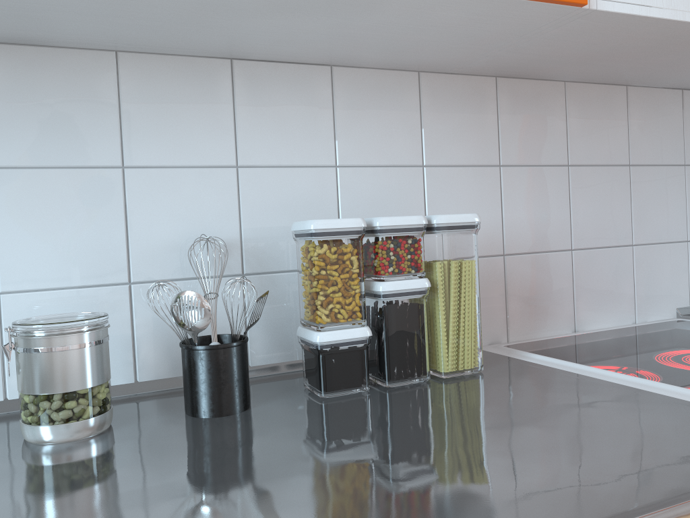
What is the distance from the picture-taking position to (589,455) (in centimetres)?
61

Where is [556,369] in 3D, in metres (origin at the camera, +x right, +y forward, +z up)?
(0.37, 0.97, -0.19)

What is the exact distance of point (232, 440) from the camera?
707 mm

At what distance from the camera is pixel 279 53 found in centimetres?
101

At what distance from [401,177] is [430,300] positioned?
0.29m

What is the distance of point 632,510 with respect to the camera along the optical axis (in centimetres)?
49

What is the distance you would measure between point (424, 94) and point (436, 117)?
0.17 feet

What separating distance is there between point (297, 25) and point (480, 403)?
599 millimetres

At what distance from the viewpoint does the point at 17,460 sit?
0.68m

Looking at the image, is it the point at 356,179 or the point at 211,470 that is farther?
the point at 356,179

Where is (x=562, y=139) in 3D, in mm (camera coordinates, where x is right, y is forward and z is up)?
(518, 1311, 248)

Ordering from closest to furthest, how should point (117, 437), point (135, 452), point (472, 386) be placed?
point (135, 452)
point (117, 437)
point (472, 386)

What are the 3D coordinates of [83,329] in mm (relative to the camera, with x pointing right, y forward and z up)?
(-301, 740, -96)

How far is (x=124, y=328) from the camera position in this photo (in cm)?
96

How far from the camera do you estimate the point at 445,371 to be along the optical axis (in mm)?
948

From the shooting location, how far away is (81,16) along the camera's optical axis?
81cm

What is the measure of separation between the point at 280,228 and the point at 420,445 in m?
0.51

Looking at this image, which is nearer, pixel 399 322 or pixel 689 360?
pixel 399 322

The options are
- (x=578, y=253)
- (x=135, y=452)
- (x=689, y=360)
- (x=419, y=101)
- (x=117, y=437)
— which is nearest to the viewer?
(x=135, y=452)

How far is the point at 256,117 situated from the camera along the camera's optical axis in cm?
104

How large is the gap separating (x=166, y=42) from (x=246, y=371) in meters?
0.52

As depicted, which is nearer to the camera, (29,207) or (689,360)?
(29,207)

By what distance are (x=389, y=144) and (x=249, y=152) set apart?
0.91ft
